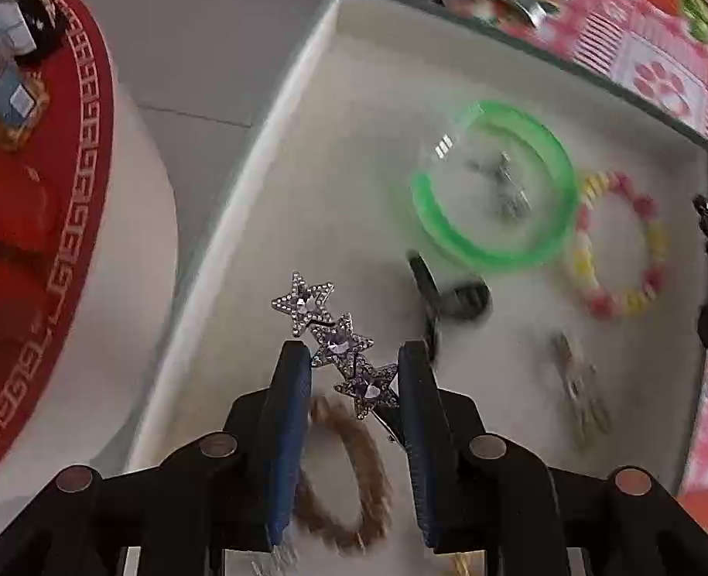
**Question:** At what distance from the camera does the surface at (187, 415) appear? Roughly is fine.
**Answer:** Depth: 17cm.

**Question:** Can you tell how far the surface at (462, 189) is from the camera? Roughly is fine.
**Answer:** I'd estimate 20cm.

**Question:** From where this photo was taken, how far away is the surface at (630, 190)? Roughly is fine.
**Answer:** Its depth is about 21cm.

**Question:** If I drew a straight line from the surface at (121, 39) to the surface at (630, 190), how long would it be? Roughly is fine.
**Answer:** Roughly 99cm in a straight line.

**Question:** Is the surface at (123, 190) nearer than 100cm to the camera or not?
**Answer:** yes

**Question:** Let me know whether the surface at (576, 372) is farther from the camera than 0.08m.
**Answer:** yes

